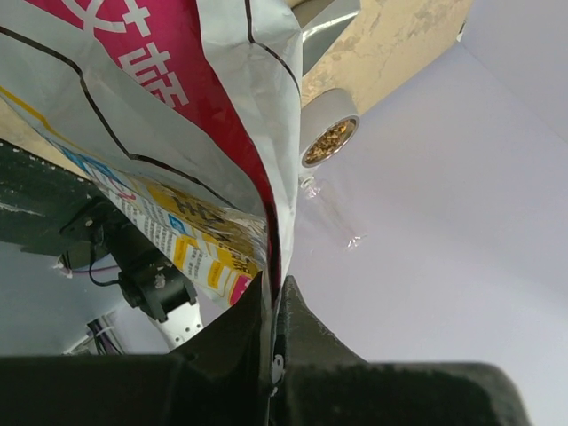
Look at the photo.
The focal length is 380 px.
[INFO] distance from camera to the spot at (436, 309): 29.9 inches
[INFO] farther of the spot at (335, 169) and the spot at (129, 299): The spot at (335, 169)
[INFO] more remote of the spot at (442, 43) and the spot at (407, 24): The spot at (442, 43)
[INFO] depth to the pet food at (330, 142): 28.1 inches
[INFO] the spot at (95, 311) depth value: 30.8 inches
